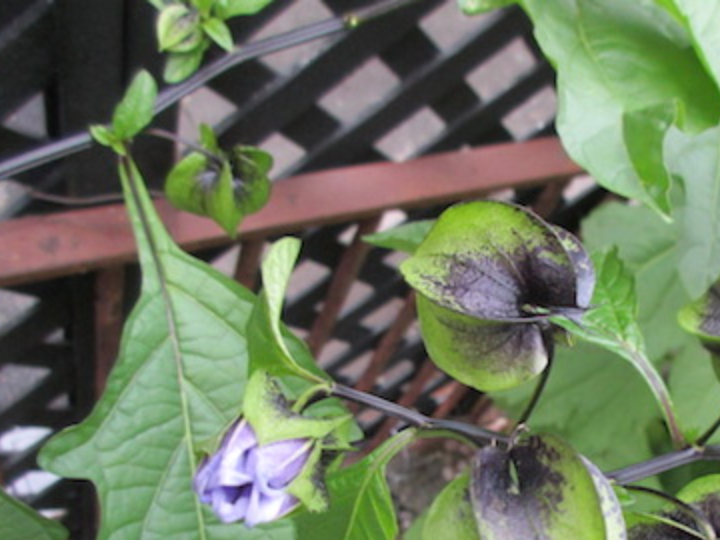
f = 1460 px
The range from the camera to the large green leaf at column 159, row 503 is 0.28 m.
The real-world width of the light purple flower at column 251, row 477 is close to 0.02 m.
